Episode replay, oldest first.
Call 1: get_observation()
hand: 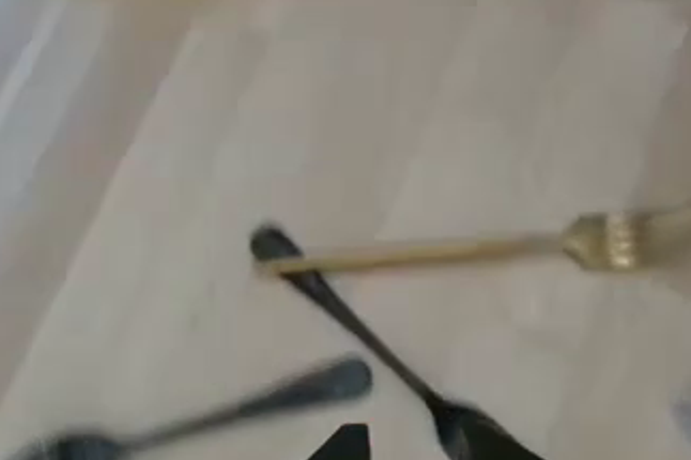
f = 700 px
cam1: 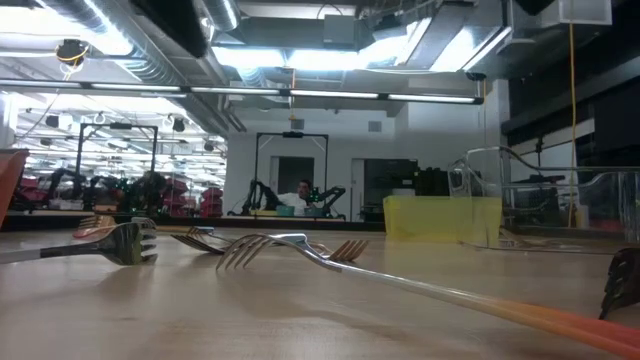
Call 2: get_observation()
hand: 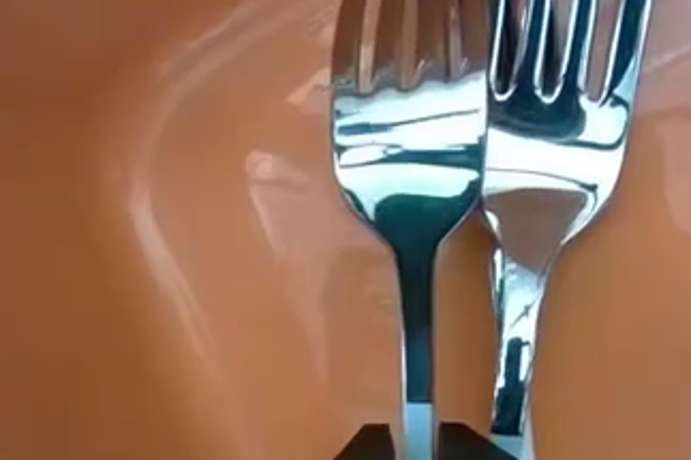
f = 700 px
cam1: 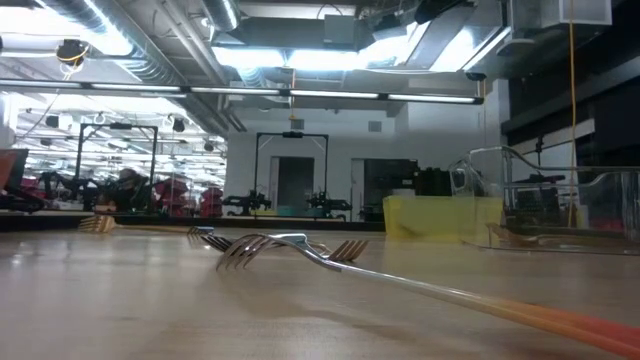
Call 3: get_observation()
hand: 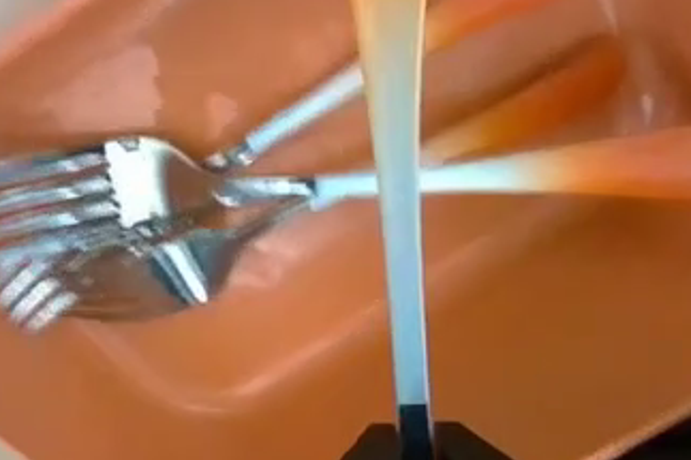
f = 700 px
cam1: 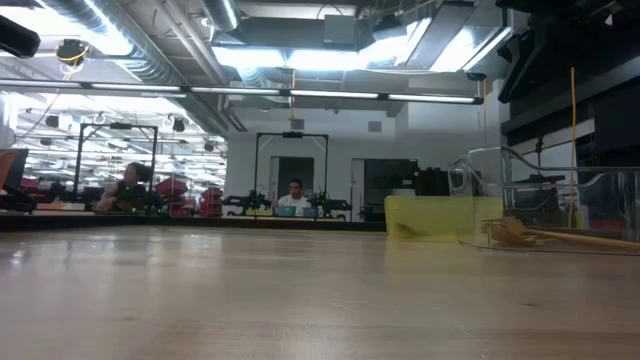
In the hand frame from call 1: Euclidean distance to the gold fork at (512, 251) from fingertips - 20 centimetres.
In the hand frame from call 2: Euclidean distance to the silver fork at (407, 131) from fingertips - 5 centimetres.
